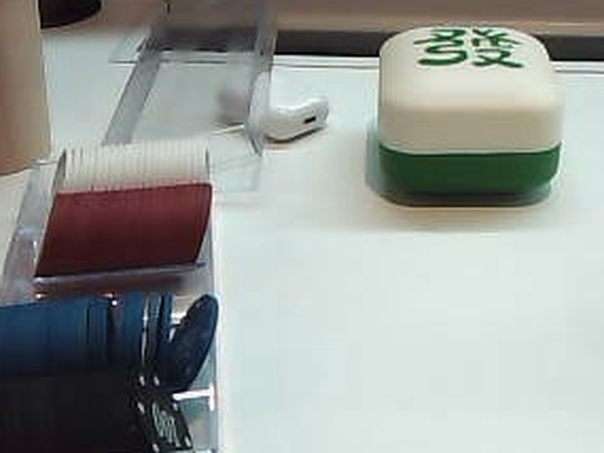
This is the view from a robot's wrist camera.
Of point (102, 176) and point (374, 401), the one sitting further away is point (102, 176).
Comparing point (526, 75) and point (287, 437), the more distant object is point (526, 75).
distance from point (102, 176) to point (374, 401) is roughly 6 inches
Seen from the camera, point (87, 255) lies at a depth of 15 inches.
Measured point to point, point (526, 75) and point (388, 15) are 11 inches apart.
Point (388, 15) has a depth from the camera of 27 inches.
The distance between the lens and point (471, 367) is 14 inches.
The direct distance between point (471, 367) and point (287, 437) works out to 3 inches.
